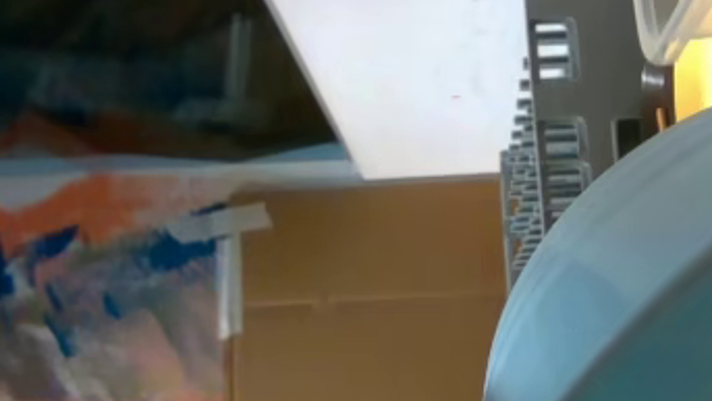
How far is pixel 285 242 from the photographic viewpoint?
4.190ft

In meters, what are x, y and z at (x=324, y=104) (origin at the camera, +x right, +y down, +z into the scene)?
(-0.039, -0.133, 0.975)

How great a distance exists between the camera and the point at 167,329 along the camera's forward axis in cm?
127.6

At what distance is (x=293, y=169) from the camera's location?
1306 millimetres

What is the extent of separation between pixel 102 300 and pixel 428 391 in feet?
2.02

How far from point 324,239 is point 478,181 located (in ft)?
1.00

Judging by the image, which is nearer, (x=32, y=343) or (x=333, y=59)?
(x=333, y=59)

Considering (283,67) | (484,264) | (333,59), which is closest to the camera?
(333,59)

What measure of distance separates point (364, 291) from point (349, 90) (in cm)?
43.7

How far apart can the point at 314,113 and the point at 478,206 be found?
0.34m

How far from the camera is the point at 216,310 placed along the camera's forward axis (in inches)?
49.93

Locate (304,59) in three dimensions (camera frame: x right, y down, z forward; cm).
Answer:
(-5.8, -17.0, 84.4)

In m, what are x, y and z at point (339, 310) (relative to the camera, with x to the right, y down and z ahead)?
(-0.025, 0.199, 1.229)

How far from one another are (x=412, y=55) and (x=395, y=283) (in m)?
0.52

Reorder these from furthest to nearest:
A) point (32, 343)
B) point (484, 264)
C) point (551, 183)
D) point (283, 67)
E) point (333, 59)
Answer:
1. point (32, 343)
2. point (484, 264)
3. point (283, 67)
4. point (333, 59)
5. point (551, 183)

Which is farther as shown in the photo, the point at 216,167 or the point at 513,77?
the point at 216,167

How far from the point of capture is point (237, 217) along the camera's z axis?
1.30 m

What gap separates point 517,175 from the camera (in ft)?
3.32

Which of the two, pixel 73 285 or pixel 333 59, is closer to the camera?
pixel 333 59

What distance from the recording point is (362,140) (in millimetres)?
1097

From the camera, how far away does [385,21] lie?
749 mm

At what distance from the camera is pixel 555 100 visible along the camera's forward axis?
0.56 metres

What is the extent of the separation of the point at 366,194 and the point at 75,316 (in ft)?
1.86
